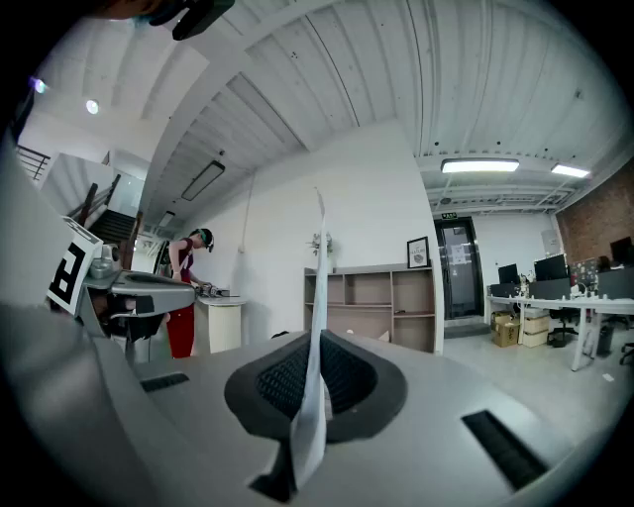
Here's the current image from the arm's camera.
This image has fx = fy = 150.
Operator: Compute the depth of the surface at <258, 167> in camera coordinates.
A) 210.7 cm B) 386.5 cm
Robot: A) 210.7 cm
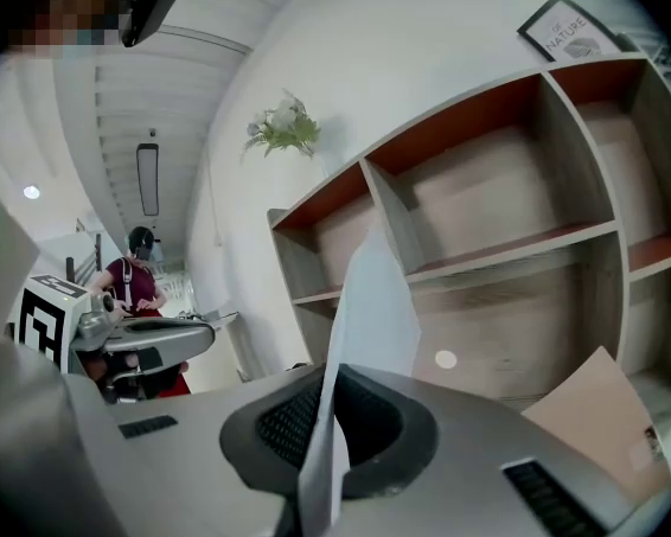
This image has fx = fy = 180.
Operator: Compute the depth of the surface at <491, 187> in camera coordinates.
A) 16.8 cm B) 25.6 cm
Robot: B) 25.6 cm
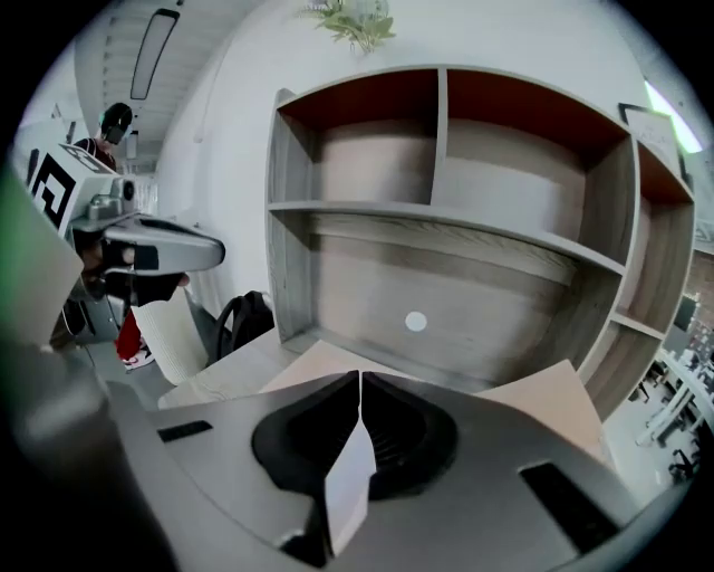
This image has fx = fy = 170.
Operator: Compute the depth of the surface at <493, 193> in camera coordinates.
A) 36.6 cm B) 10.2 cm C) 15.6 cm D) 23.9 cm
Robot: D) 23.9 cm
